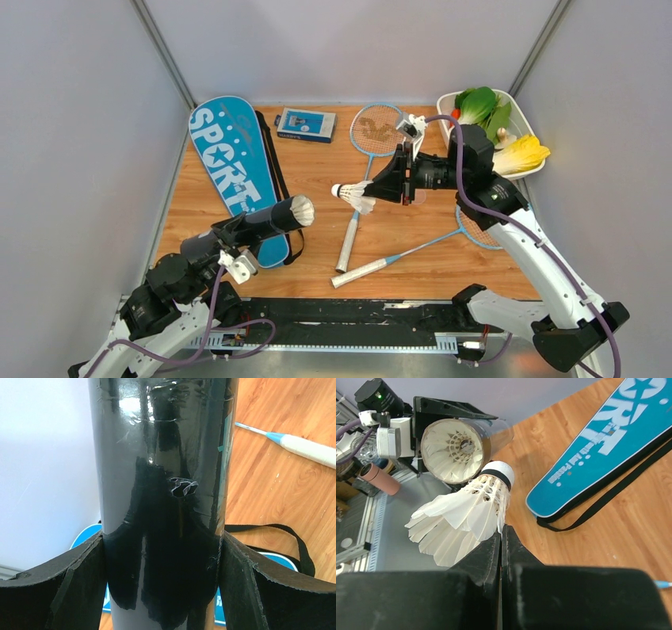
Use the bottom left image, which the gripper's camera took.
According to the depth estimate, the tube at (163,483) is 9cm from the camera.
